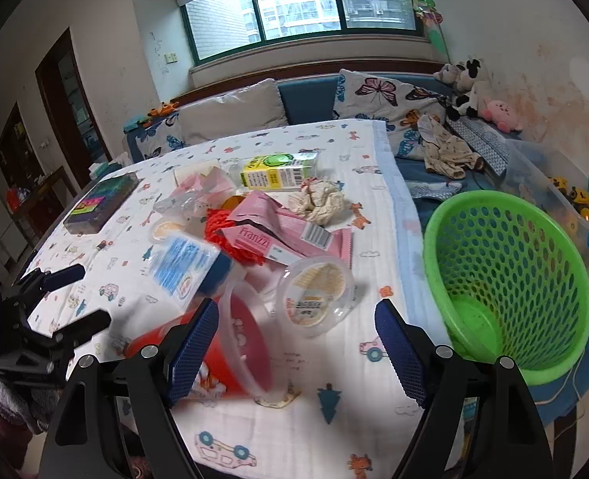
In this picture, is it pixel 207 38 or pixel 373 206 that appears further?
pixel 207 38

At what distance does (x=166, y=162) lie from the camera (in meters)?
0.622

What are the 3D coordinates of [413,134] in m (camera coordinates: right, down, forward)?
(0.547, -0.482, 0.945)

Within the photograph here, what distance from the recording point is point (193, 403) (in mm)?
160

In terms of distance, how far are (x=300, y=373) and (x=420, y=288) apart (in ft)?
0.432

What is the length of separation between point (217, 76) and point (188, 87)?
276 millimetres

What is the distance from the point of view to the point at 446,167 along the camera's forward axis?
0.824 meters

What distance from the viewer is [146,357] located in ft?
0.217

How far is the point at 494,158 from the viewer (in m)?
0.677

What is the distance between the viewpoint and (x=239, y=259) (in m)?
0.226

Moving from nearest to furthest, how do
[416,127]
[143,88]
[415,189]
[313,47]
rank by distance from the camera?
[415,189], [416,127], [143,88], [313,47]

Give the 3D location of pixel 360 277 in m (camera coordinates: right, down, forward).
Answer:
(0.064, 0.037, 0.228)

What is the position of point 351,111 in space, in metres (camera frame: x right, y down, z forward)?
(0.278, -0.631, 1.059)

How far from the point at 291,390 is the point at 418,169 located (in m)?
0.975

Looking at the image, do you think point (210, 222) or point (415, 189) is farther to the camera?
point (415, 189)

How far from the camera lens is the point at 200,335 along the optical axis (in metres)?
0.091

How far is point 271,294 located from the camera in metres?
0.234

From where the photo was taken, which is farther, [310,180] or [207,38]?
[207,38]

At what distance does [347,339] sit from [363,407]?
6.0 cm

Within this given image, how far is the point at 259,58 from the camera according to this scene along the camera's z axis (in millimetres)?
1542

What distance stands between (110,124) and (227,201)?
2.073 metres

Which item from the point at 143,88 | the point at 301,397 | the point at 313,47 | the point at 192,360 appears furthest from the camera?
the point at 313,47

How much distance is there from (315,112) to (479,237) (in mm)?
1122
